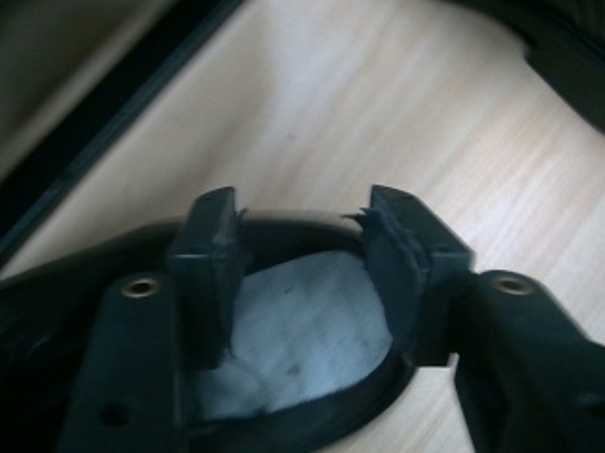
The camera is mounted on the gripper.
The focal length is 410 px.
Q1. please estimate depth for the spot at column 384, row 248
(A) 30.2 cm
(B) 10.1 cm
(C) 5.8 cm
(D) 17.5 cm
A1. B

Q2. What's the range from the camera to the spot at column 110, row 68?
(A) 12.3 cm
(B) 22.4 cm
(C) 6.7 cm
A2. B

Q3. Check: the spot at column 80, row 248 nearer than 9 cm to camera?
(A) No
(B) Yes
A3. A

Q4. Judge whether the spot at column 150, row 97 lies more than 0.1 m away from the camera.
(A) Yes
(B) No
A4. A

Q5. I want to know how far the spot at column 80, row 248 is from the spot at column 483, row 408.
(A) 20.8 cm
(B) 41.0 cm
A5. A

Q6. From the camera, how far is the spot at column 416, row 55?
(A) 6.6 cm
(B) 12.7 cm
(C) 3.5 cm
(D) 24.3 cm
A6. D

